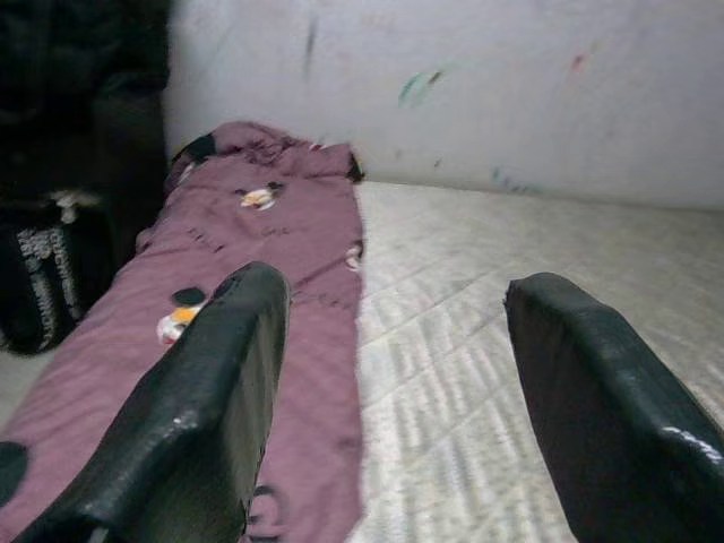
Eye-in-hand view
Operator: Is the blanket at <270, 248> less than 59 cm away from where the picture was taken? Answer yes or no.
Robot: No.
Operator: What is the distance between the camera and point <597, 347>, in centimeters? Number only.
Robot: 6.7
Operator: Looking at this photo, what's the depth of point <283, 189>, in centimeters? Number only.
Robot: 110.2
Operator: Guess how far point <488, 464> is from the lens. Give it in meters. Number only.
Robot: 0.543
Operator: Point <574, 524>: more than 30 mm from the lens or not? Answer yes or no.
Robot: Yes.
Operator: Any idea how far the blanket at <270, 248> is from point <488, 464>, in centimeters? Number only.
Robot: 54.0
